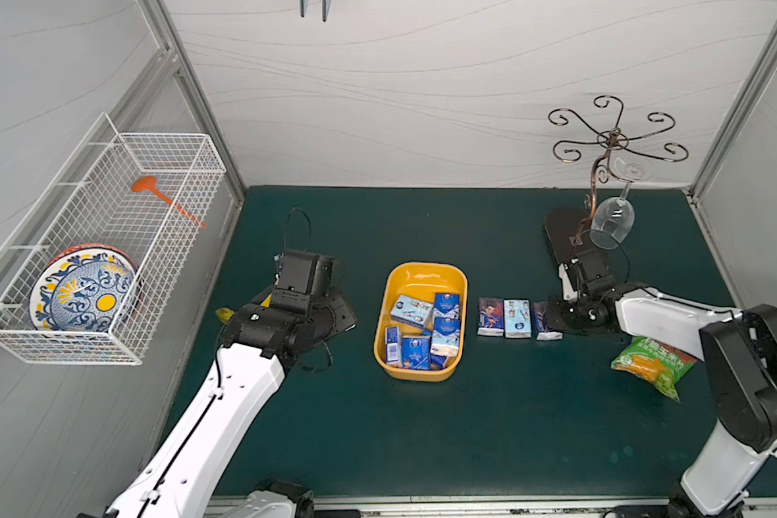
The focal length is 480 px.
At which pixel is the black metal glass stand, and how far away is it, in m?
(569, 237), 1.119 m
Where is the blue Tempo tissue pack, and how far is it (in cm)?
(415, 350), 90.1 cm
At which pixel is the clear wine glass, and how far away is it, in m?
(612, 223), 0.903 m
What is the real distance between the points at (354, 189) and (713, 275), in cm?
87.3
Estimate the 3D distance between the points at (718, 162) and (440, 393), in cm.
86.3
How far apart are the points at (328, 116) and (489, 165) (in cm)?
41.0
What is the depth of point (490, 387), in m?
0.917
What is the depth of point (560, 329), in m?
0.887
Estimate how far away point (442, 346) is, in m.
0.894
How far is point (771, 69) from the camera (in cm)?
98.2
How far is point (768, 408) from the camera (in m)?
0.483
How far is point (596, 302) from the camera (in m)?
0.731
